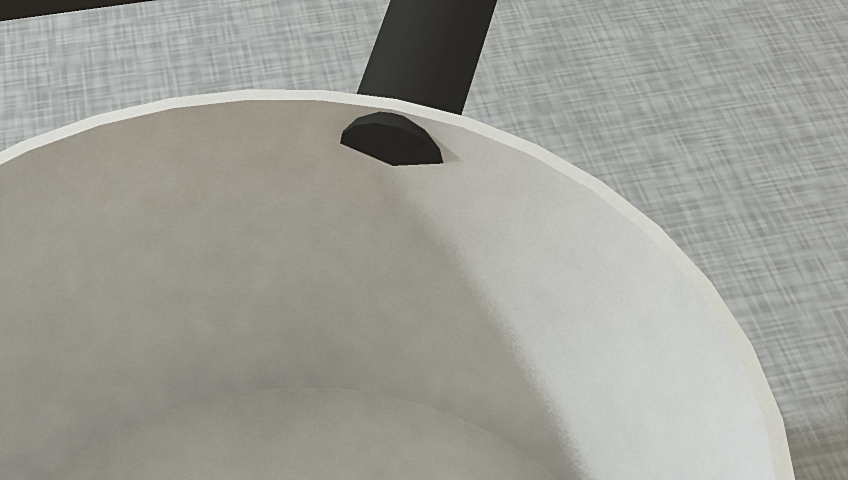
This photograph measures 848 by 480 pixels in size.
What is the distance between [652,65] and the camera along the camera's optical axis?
0.425 m

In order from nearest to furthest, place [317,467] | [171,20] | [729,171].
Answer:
[317,467] → [729,171] → [171,20]

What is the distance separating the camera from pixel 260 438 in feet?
1.083

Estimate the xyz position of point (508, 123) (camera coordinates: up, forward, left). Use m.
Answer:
(0.034, 0.408, -0.024)

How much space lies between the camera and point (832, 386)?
0.346m

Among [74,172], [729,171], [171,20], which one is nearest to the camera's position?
[74,172]

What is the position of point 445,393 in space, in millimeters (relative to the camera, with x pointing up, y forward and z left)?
(-36, 330, -5)

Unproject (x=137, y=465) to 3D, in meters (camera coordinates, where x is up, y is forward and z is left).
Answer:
(-0.052, 0.325, 0.066)

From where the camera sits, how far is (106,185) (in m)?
0.280

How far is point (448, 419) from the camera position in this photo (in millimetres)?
334

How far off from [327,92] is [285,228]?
3.8 centimetres

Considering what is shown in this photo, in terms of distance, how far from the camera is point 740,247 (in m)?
0.376

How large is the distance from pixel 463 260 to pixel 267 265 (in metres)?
0.045

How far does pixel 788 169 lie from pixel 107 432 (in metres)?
0.199

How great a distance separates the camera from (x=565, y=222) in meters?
0.269

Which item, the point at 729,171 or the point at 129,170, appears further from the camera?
the point at 729,171

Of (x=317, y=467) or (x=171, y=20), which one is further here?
(x=171, y=20)

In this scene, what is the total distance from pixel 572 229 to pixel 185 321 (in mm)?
97

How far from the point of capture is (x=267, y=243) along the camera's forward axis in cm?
30.3

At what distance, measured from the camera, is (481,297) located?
0.300m

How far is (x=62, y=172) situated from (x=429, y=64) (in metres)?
0.075

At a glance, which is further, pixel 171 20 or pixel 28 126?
pixel 171 20

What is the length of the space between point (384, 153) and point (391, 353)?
6.4cm
